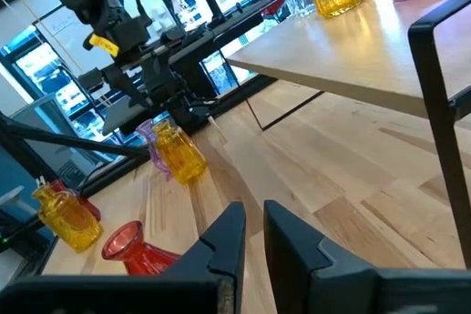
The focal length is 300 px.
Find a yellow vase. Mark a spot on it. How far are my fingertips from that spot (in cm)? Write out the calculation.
Where the fingertips would meet: at (254, 212), depth ≈ 10.9 cm
Yellow vase: at (62, 213), depth ≈ 50.3 cm
Ahead = object depth - fingertip depth = 50.3 - 10.9 = 39.4 cm
Right of the fingertips ≈ -29.1 cm
Down from the fingertips ≈ 6.9 cm
Total distance = √(ahead² + right² + down²) = √(39.4² + (-29.1)² + 6.9²) = 49.5 cm
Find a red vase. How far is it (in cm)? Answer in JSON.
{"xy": [148, 260], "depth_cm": 26.7}
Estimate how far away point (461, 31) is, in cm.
15.8
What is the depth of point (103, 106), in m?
3.444
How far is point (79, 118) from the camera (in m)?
3.470
